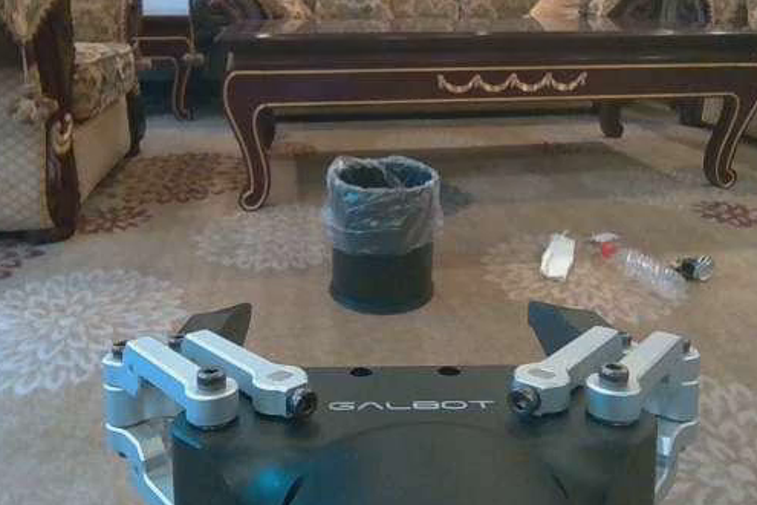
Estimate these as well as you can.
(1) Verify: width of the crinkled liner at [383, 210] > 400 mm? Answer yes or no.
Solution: No
